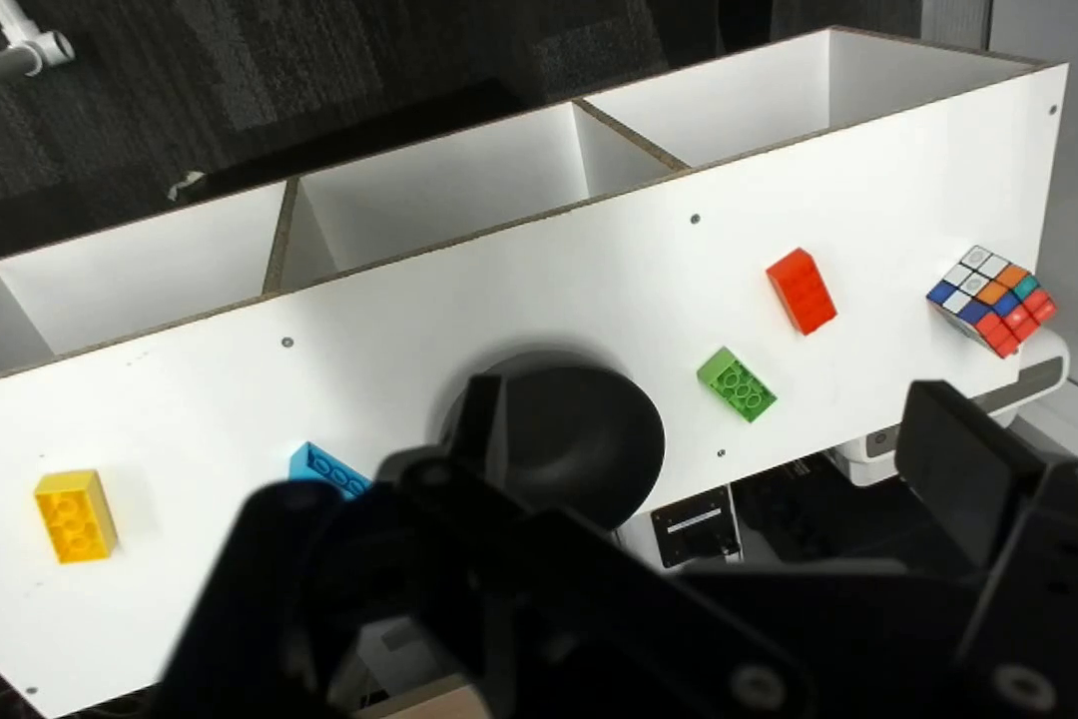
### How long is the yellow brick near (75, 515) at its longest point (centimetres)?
6.5

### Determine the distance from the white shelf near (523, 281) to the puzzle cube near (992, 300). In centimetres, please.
38.2

